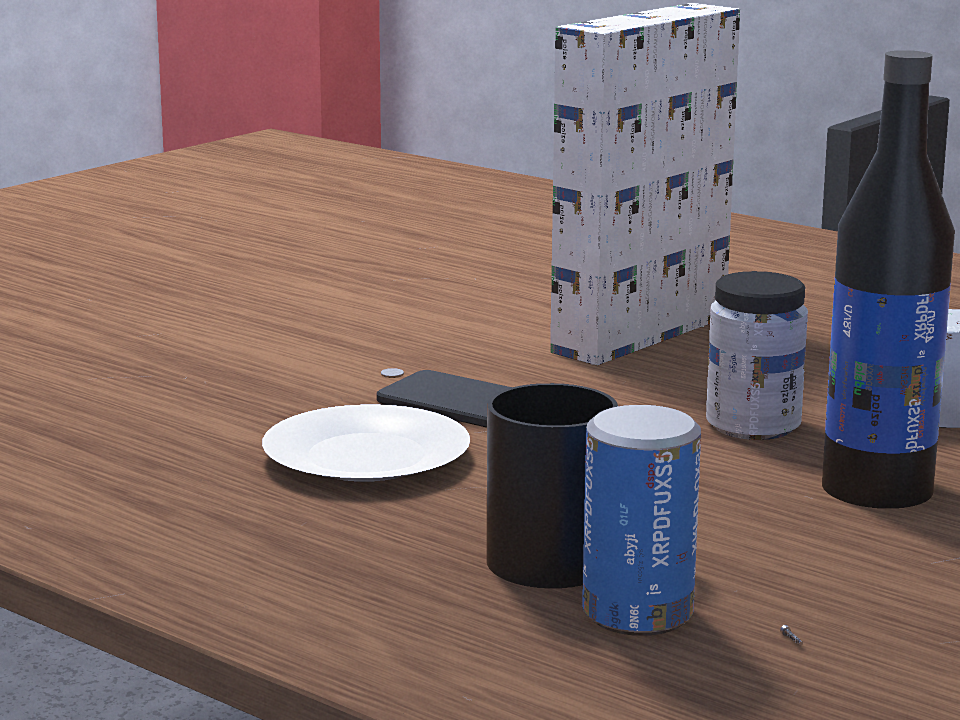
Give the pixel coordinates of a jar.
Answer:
[756, 355]

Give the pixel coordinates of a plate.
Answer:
[366, 442]

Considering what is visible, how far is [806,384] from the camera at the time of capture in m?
1.573

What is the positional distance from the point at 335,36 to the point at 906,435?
251.8 cm

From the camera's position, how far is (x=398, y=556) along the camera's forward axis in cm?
125.2

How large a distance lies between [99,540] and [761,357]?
49.0 cm

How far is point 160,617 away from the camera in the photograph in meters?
1.167

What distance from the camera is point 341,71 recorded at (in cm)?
371.4

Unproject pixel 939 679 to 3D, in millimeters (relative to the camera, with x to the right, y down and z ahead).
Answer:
(256, 178, 1096)

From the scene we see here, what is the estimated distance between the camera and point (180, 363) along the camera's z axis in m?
1.617

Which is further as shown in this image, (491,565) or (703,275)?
(703,275)

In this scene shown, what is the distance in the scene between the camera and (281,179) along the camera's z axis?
88.35 inches

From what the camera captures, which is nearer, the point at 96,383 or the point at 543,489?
the point at 543,489

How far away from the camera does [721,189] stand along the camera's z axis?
1.693m

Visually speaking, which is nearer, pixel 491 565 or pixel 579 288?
pixel 491 565

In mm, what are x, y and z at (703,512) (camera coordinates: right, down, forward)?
(150, 102, 1322)

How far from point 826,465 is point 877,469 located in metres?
0.043

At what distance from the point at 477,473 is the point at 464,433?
45mm

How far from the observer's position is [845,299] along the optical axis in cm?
130.5
